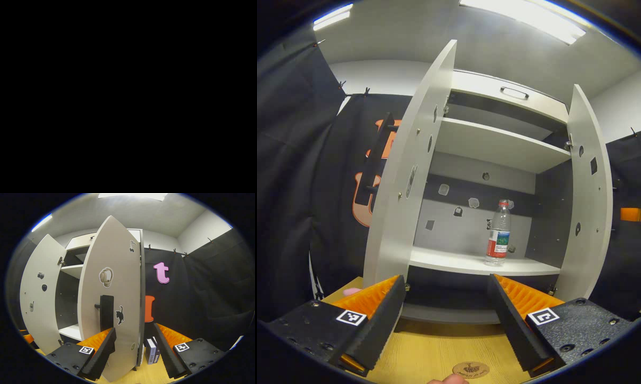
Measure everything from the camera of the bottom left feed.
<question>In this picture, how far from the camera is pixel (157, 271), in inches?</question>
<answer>36.4 inches.</answer>
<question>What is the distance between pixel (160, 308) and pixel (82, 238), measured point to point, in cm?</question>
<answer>102.8 centimeters.</answer>
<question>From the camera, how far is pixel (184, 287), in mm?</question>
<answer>868 millimeters.</answer>
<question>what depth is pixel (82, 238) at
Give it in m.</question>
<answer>0.455 meters.</answer>
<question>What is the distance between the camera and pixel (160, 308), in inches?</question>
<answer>33.1 inches.</answer>
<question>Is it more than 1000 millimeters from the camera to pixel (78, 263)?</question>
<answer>No.</answer>
